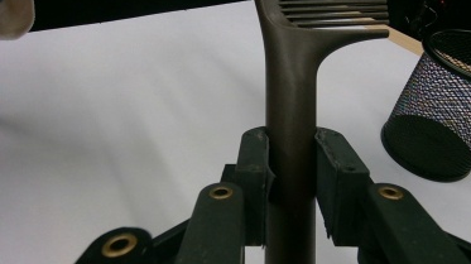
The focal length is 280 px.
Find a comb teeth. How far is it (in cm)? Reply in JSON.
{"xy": [322, 4], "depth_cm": 8.8}
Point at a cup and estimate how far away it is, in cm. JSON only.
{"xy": [467, 96], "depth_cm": 18.1}
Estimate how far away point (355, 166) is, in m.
0.067
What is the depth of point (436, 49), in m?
0.194
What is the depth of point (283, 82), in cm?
8.3
